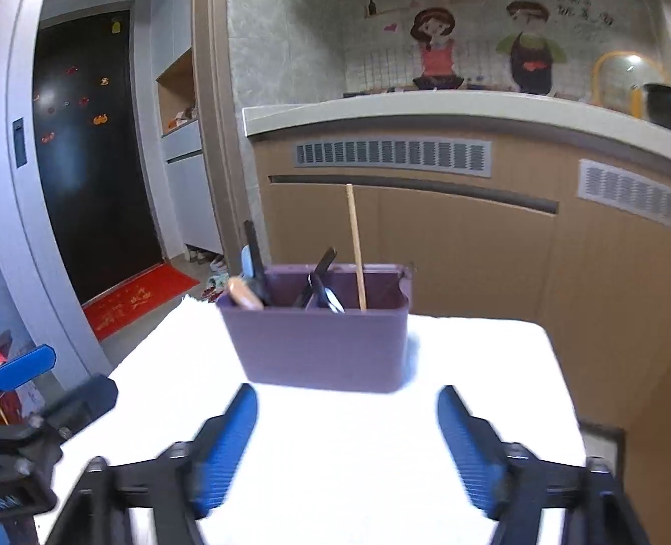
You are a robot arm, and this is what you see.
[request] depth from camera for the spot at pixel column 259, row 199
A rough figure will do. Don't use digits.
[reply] one hundred twelve centimetres
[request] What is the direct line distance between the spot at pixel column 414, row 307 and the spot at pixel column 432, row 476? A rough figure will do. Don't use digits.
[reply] sixty-eight centimetres
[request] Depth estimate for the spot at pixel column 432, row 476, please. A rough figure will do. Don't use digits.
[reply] twenty-one centimetres
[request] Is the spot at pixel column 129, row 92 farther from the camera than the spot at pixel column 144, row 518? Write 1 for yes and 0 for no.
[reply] 1
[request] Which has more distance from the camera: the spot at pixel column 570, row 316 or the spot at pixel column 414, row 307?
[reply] the spot at pixel column 414, row 307
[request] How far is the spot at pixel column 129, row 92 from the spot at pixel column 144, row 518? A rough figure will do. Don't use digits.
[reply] two hundred fifty-seven centimetres
